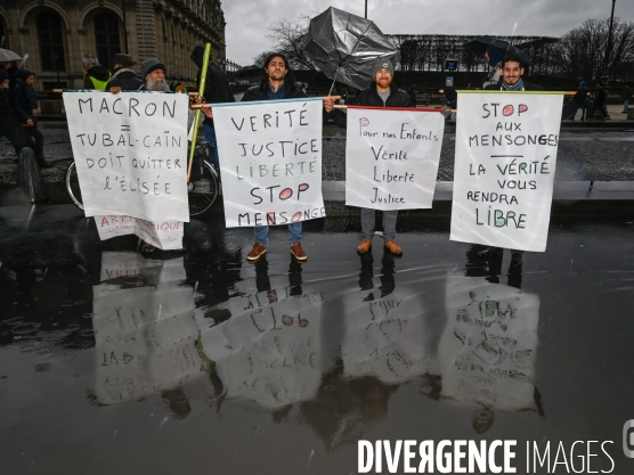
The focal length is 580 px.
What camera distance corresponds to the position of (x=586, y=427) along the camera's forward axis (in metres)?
3.09

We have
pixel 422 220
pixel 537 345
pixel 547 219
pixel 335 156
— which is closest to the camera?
pixel 537 345

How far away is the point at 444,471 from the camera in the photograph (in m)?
2.80

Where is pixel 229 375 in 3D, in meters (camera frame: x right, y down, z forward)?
(-0.54, 0.85, 3.60)

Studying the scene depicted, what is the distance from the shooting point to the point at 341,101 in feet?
21.8

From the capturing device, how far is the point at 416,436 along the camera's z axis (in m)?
3.02

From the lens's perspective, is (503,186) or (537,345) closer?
(537,345)

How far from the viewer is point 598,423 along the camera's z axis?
3.13 m

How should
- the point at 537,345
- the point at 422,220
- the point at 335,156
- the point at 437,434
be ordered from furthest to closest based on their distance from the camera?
the point at 335,156 > the point at 422,220 > the point at 537,345 > the point at 437,434

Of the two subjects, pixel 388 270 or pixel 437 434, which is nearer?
pixel 437 434

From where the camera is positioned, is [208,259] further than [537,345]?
Yes

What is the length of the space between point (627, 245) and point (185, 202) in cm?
488

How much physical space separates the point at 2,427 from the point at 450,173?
30.4 feet

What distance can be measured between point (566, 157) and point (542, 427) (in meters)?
12.0

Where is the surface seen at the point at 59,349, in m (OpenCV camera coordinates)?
(-1.75, 0.76, 3.95)

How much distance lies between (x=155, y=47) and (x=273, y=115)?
4180 cm

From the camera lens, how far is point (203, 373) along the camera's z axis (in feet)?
11.9

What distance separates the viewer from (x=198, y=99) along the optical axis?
232 inches

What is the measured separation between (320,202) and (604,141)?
1464 centimetres

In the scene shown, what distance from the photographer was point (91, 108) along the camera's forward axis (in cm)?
567

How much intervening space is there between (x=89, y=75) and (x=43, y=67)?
3747 cm

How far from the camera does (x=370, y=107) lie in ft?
19.2

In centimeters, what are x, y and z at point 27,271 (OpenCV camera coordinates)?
(-279, 33, 560)
